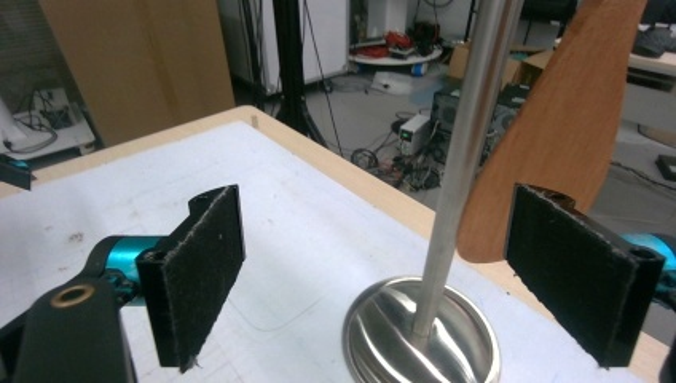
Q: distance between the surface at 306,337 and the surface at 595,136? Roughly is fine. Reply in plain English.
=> Taking depth into account, the surface at 306,337 and the surface at 595,136 are 29 centimeters apart.
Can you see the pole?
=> yes
